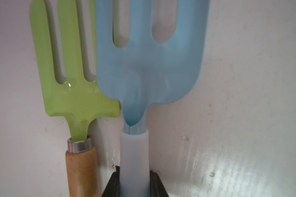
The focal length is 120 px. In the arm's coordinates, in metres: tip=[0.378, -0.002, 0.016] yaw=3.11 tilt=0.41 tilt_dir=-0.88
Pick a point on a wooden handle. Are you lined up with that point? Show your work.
Wooden handle: pixel (82, 178)
Spot straight below the gripper: (133, 179)
Gap right in the picture ≈ -0.034 m
Gap up in the picture ≈ 0.004 m
Picture right, in the arm's axes = (cos(yaw), sin(yaw)) = (cos(3.11), sin(3.11)) = (-1.000, 0.032)
Picture up, in the arm's axes = (-sin(yaw), cos(yaw)) = (-0.032, -1.000)
Move = gap right × picture right + gap up × picture up = -0.034 × (-1.000, 0.032) + 0.004 × (-0.032, -1.000) = (0.034, -0.005) m
Target = tip + move = (0.378, -0.002) + (0.034, -0.005) = (0.412, -0.007) m
Distance to move = √(0.034² + (-0.005)²) = 0.034 m
Lined up (within 0.02 m)? 0.034 ≥ 0.02, so no
